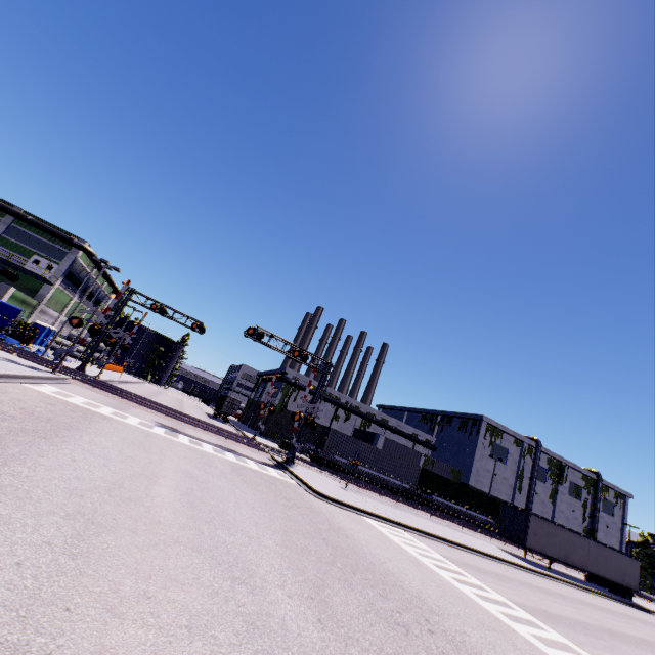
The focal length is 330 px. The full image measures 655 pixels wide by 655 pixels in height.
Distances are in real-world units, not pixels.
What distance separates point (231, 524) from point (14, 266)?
159 feet

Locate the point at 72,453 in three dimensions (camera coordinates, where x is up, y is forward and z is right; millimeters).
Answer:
(-3314, 8586, -6694)

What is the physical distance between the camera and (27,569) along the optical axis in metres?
3.96

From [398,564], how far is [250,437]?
27.1 m

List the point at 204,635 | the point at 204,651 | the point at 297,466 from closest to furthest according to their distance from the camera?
1. the point at 204,651
2. the point at 204,635
3. the point at 297,466

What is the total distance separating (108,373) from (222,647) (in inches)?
2050

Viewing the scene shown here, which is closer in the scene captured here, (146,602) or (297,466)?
(146,602)

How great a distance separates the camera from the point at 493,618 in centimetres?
947

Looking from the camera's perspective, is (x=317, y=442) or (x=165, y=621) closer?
(x=165, y=621)

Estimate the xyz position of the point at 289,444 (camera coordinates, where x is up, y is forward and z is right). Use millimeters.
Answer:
(-13653, 38156, -4471)

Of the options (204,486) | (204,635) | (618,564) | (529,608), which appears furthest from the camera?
(618,564)

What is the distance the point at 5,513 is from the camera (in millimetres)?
4891

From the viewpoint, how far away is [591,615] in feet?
53.1

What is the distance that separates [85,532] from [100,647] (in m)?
2.47

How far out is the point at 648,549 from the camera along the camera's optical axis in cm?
5869

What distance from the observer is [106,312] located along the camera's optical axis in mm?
22422

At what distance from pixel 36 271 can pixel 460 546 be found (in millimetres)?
55381

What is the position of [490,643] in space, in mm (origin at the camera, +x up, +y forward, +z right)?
(-7317, 7590, 3783)

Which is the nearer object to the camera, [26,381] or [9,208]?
[26,381]

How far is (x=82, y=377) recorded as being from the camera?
2467cm

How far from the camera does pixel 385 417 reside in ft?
185

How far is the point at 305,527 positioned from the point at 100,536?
6979mm

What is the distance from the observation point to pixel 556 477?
57.8m
